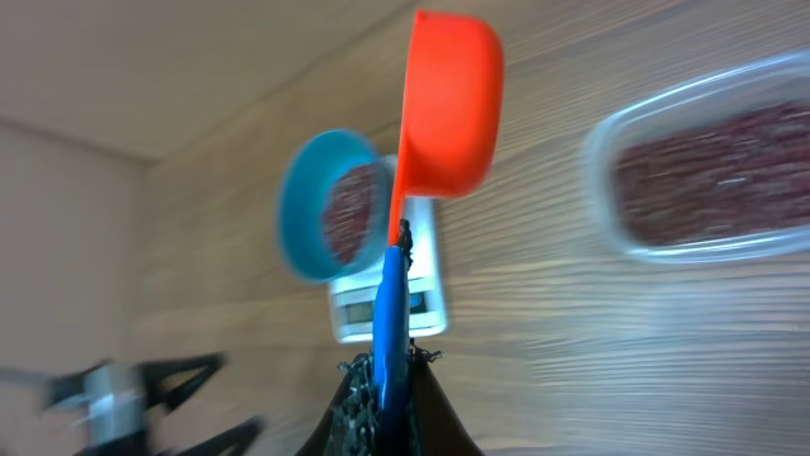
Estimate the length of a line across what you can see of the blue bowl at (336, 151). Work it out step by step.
Real size ~ 16.6 cm
Opposite edges: (326, 280), (342, 129)
Size in the image = sqrt((342 - 326)**2 + (280 - 129)**2) = 152 px
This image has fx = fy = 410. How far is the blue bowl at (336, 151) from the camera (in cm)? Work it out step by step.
Distance = focal length * real size / size in the image = 410 * 16.6 / 152 = 44.8 cm
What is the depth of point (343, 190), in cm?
50.2
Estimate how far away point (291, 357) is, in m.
0.59
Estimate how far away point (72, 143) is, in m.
0.92
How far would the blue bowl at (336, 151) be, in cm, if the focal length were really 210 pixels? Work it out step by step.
Distance = focal length * real size / size in the image = 210 * 16.6 / 152 = 22.9 cm
